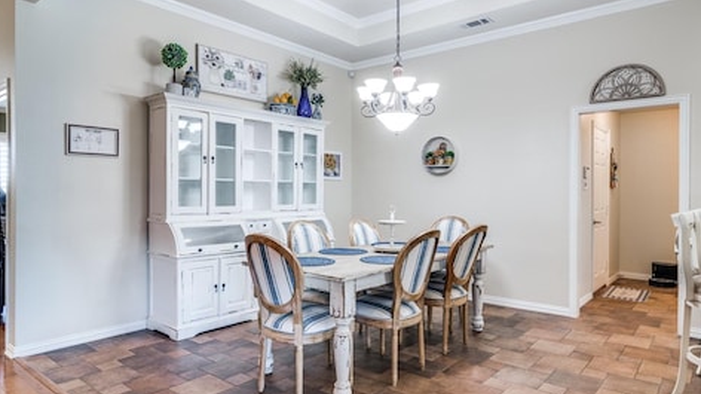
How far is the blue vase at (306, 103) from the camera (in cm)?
505.1
